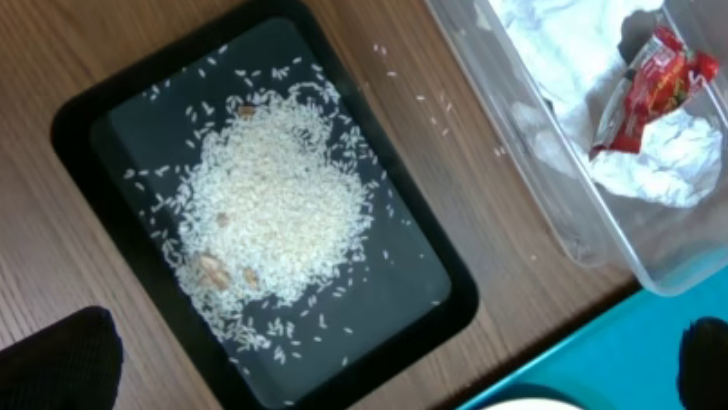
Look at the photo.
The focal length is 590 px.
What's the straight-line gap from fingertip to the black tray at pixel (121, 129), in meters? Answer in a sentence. The gap is 0.37 m.
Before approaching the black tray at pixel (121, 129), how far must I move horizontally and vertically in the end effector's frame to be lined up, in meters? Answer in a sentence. Go 0.20 m to the left and 0.10 m down.
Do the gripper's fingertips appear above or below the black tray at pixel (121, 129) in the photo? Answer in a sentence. The gripper's fingertips appear below the black tray at pixel (121, 129) in the photo.
